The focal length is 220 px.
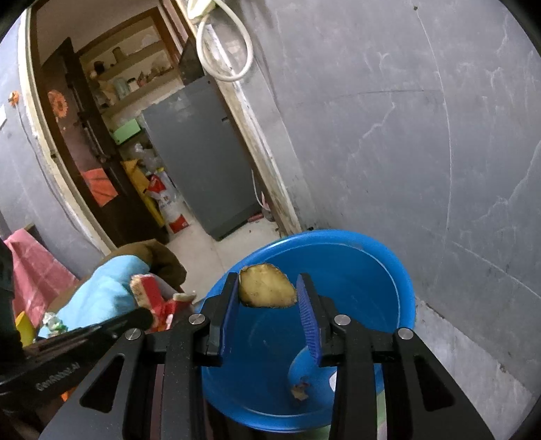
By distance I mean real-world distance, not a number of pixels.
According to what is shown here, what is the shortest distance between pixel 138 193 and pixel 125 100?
0.910 meters

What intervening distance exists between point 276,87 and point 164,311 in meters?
0.715

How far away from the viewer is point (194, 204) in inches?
43.44

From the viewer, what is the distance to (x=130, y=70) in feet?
4.195

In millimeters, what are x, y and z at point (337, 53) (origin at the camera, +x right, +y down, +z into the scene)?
(143, -352, 336)

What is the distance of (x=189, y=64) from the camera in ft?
3.177

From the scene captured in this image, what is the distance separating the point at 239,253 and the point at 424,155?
0.935m

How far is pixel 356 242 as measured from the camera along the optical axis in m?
0.263

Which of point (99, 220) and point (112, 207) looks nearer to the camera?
point (99, 220)

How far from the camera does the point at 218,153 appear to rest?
1054 millimetres

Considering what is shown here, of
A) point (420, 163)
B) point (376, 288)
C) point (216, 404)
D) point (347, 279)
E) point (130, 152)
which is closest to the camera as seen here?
point (216, 404)

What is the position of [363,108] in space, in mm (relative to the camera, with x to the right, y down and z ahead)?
(200, -237, 384)

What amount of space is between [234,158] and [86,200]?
0.760 m

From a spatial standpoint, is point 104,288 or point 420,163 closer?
point 104,288

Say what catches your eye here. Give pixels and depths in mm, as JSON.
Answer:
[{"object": "yellow peel", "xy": [265, 286], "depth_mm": 114}]

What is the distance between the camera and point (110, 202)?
4.000 ft

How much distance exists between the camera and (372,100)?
1.142 ft

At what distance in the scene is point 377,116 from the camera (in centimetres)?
36.4
